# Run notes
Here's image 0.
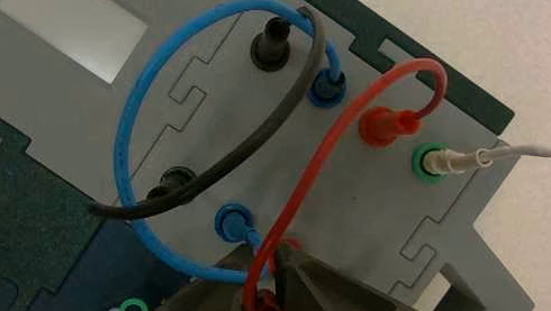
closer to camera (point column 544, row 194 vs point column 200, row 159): point column 200, row 159
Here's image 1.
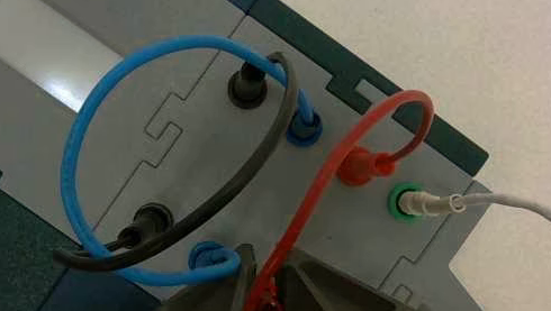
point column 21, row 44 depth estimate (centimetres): 16.1
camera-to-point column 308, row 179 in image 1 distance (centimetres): 16.9
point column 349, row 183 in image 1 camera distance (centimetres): 16.9
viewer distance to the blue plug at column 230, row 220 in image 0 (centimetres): 16.6
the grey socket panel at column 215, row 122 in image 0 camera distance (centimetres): 16.8
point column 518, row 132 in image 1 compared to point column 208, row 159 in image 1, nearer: point column 208, row 159 in image 1
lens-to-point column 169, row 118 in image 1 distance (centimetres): 16.5
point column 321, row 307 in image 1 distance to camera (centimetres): 9.0
